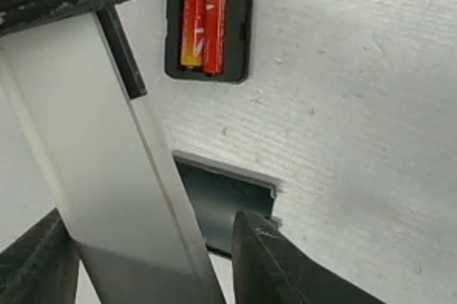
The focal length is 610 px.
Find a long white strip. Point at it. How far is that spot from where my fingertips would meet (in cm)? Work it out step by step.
Where the fingertips would meet: pixel (154, 224), depth: about 14.9 cm
Long white strip: pixel (96, 141), depth: about 11.7 cm
Forward = object depth - fingertip depth = 11.7 - 14.9 = -3.2 cm
Right of the fingertips: about -1.1 cm
Down from the fingertips: about -2.0 cm
Total distance = sqrt(forward^2 + right^2 + down^2) = sqrt((-3.2)^2 + (-1.1)^2 + (-2.0)^2) = 3.9 cm
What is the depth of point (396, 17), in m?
0.236
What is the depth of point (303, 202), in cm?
26.2
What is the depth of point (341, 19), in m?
0.244
